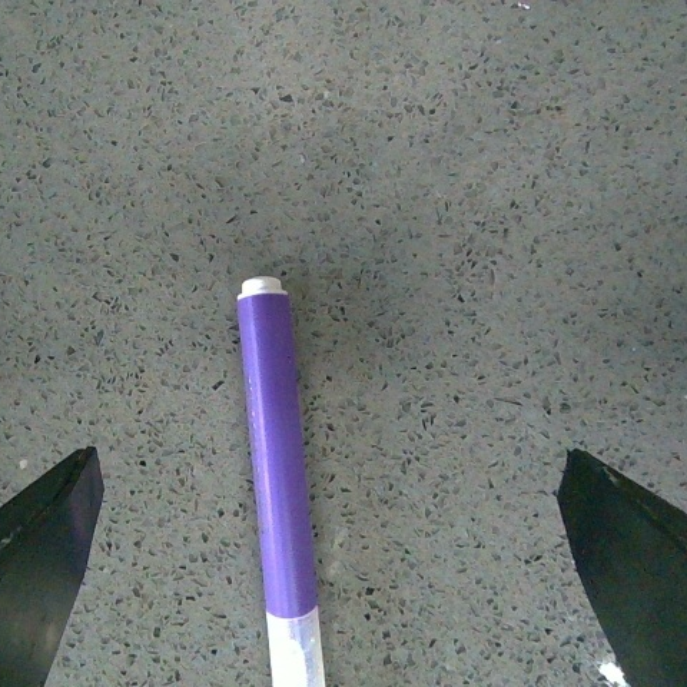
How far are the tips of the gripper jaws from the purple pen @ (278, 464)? approximately 0.061 metres
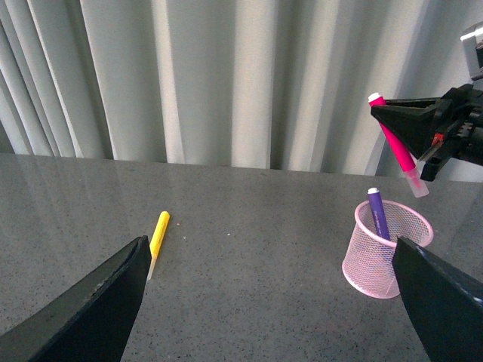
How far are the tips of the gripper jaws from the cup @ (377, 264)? approximately 0.305 metres
